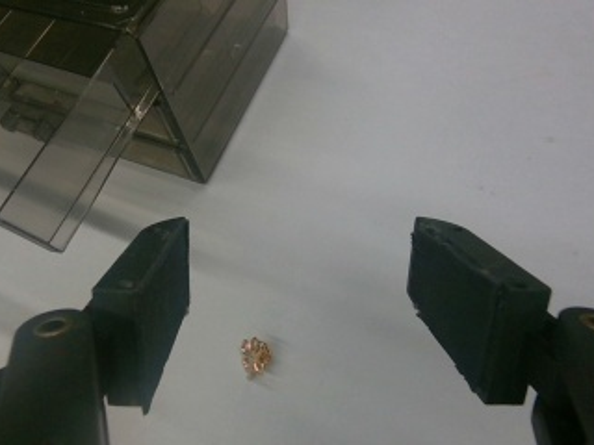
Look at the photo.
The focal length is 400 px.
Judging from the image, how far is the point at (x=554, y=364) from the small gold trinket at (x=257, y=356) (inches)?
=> 5.4 inches
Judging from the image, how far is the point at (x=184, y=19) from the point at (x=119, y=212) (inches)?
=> 4.5 inches
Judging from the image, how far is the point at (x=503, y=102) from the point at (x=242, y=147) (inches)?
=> 6.1 inches
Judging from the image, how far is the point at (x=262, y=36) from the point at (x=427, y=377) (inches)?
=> 8.0 inches
